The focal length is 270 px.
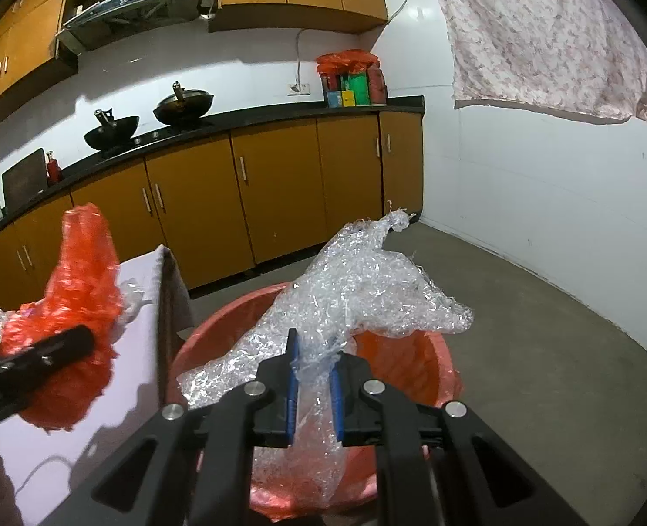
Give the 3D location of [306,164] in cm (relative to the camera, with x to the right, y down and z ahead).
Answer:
(-7.6, -46.2, 120.2)

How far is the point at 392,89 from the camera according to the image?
1504mm

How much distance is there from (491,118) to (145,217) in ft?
5.52

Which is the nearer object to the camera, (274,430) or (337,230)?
(274,430)

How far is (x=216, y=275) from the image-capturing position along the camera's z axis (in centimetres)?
120.2

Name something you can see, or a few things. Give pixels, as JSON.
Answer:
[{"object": "clear bubble wrap", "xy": [358, 288]}]

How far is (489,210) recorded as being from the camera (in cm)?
123.5

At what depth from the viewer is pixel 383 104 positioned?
5.126 feet

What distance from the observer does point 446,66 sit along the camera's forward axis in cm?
107.7

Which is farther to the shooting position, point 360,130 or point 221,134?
point 360,130

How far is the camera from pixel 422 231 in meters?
1.61

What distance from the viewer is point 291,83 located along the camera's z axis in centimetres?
147.8

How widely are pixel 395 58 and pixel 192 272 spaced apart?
1.79 meters

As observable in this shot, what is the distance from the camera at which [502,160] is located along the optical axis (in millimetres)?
1056

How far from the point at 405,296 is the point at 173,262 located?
0.55 m

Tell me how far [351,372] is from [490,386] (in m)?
0.82

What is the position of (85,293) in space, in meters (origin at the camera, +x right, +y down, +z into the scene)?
(-0.139, 0.016, 0.110)

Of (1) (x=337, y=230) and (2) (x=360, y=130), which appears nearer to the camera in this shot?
(2) (x=360, y=130)
